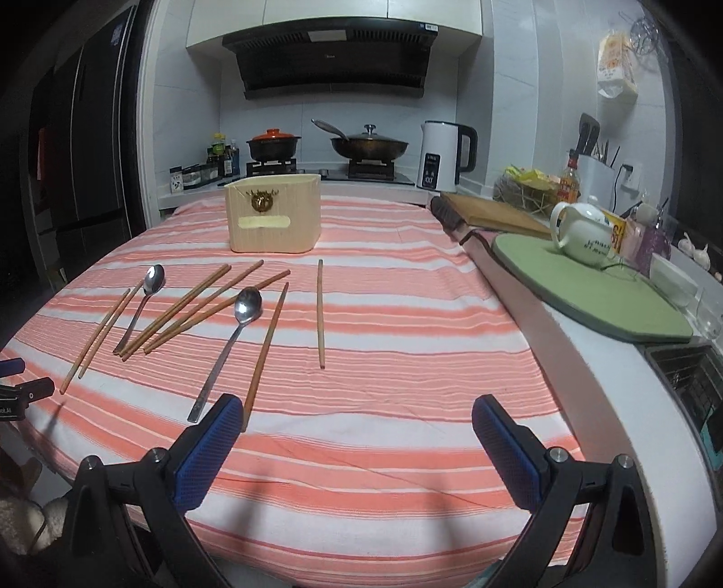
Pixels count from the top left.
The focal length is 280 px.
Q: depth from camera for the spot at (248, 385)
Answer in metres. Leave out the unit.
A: 0.221
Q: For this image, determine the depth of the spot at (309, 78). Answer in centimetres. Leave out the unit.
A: 94.7
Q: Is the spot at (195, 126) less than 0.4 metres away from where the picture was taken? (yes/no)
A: No
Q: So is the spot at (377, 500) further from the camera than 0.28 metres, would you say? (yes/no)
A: No
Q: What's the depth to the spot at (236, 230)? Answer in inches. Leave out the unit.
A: 17.7
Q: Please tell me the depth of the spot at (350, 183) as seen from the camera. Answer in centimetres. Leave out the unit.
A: 84.7
